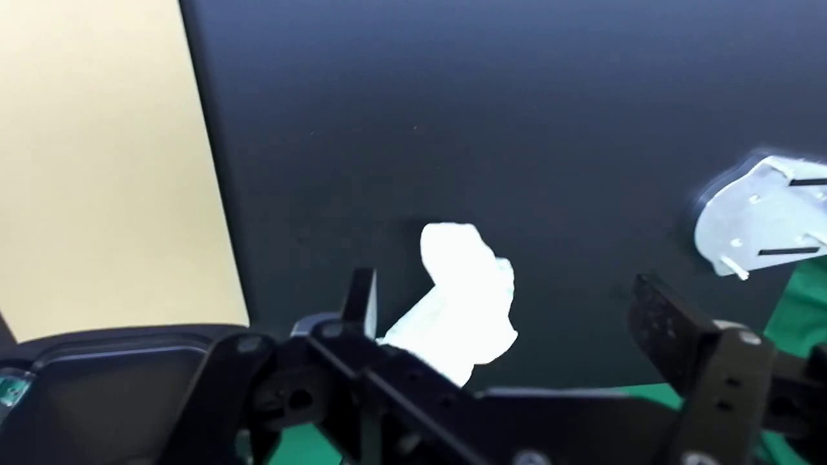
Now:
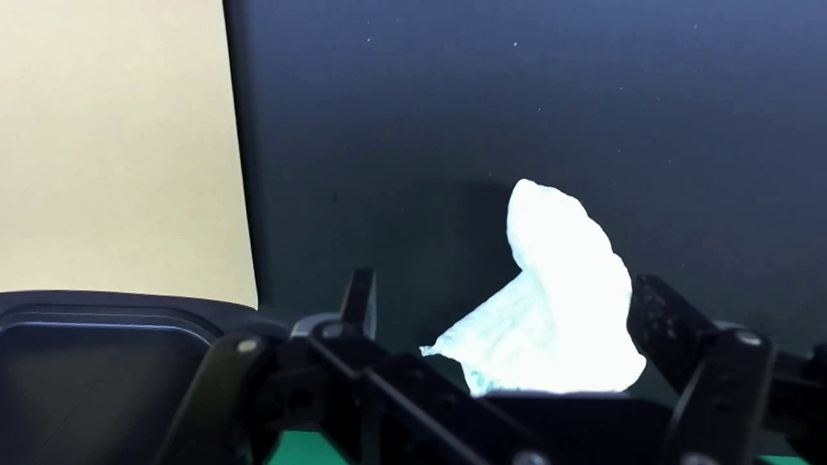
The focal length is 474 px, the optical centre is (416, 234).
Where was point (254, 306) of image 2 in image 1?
[246, 324]
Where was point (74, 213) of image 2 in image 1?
[98, 271]
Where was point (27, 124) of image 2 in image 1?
[59, 211]
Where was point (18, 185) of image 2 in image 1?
[52, 255]
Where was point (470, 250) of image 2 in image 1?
[405, 267]
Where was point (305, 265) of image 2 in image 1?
[282, 290]
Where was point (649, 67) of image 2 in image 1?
[512, 136]
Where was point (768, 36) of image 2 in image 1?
[587, 111]
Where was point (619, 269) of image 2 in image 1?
[505, 277]
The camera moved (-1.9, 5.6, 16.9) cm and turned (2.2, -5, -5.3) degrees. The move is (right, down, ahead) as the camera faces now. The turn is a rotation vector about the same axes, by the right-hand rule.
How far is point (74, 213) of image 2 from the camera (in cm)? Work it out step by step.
Same point in image 1: (98, 271)
Lens distortion: small
With the camera's turn undone = (98, 271) rotated by (-2.2, 5, 5.3) degrees = (151, 261)
Parallax in x = 151 − 74 = 77 px
Pixels from centre = 151 − 416 = -265 px
Depth = (focal length × move right − pixels from centre × move ahead) ÷ parallax = (474 × (-1.9) − (-265) × 16.9) ÷ 77 = (-900.6 − (-4478.5)) ÷ 77 = 3577.9 ÷ 77 = 46.5 cm
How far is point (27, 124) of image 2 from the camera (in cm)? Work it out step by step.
Same point in image 1: (59, 211)
Lens distortion: small
With the camera's turn undone = (59, 211) rotated by (-2.2, 5, 5.3) degrees = (123, 201)
Parallax in x = 123 − 27 = 96 px
Pixels from centre = 123 − 416 = -293 px
Depth = (focal length × move right − pixels from centre × move ahead) ÷ parallax = (474 × (-1.9) − (-293) × 16.9) ÷ 96 = (-900.6 − (-4951.7)) ÷ 96 = 4051.1 ÷ 96 = 42.2 cm
